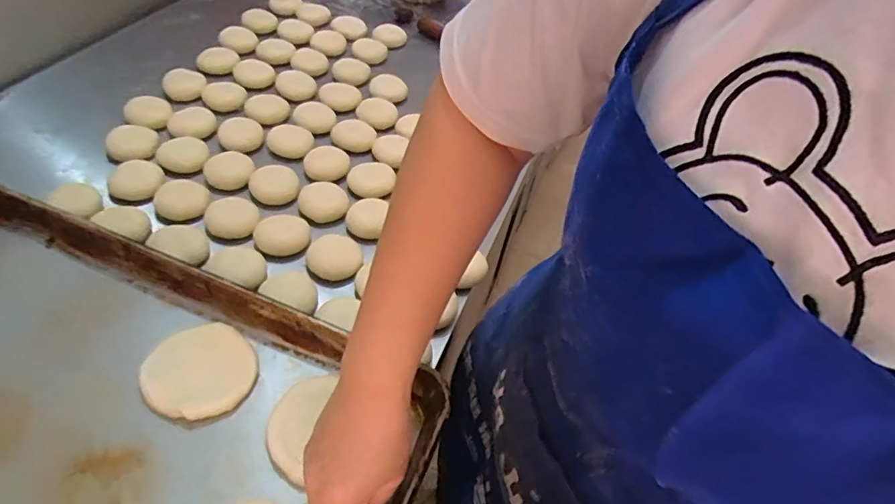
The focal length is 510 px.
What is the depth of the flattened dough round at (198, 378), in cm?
48.9
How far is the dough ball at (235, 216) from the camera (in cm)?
66.1
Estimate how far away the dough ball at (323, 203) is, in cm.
69.6
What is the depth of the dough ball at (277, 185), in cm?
72.2
